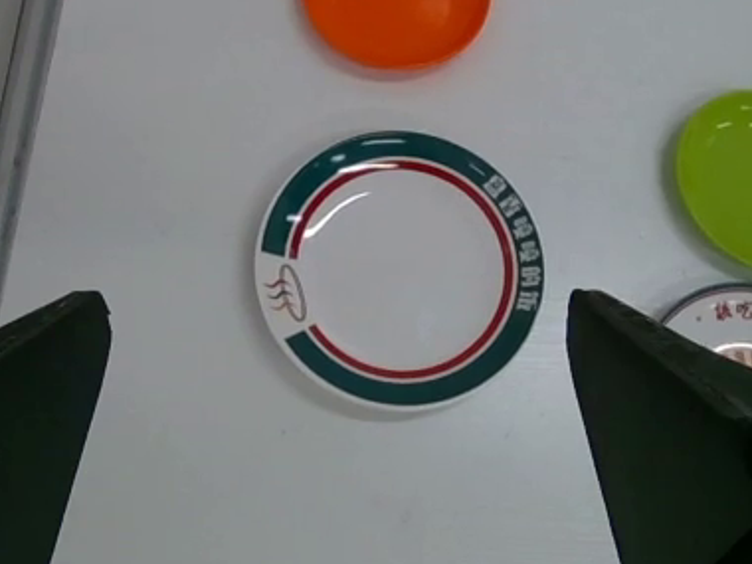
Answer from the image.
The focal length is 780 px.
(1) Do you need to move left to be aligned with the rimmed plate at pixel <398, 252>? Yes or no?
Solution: no
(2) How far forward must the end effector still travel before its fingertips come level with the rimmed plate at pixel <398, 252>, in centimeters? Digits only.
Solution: 24.9
